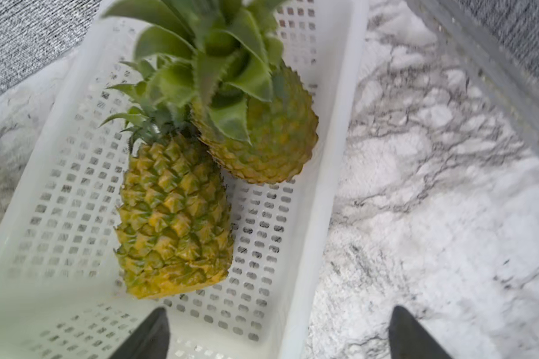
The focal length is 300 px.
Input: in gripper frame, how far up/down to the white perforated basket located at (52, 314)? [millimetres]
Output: Down by 139 mm.
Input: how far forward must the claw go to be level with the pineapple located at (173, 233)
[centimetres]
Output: 11.7 cm.
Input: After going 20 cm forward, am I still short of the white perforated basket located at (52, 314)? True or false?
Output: False.
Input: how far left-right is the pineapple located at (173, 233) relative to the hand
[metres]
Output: Left by 0.083 m.
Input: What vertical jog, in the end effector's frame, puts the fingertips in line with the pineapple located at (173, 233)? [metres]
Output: Down by 0.062 m.
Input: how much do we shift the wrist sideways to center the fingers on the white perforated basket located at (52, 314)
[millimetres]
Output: Left by 197 mm.
